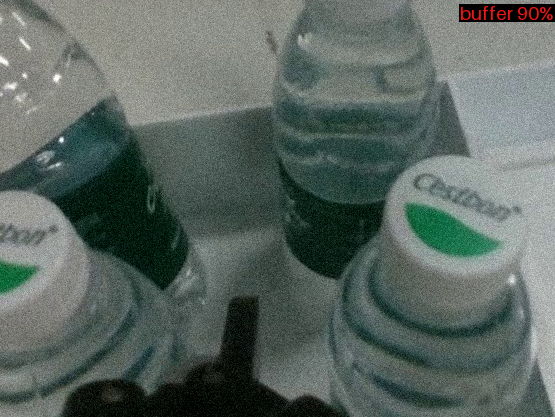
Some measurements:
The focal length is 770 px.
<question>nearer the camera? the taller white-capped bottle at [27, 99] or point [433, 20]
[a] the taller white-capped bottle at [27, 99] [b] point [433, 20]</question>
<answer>[a] the taller white-capped bottle at [27, 99]</answer>
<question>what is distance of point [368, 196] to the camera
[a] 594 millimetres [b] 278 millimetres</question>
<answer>[b] 278 millimetres</answer>
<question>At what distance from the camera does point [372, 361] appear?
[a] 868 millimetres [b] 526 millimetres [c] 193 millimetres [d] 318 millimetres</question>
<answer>[c] 193 millimetres</answer>
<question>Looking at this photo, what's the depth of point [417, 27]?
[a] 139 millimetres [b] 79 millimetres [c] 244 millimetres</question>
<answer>[c] 244 millimetres</answer>
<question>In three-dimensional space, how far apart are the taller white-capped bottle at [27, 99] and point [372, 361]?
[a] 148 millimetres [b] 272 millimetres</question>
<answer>[a] 148 millimetres</answer>
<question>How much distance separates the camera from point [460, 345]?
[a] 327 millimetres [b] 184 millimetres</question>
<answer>[b] 184 millimetres</answer>
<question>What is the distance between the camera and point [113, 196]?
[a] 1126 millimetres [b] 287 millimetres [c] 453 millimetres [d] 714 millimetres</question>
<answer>[b] 287 millimetres</answer>
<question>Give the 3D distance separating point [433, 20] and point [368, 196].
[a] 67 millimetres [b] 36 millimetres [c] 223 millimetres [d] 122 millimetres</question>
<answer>[c] 223 millimetres</answer>
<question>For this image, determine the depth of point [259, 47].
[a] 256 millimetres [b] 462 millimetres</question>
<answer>[b] 462 millimetres</answer>
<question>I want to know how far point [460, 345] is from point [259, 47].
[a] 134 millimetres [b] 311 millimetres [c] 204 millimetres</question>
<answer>[b] 311 millimetres</answer>
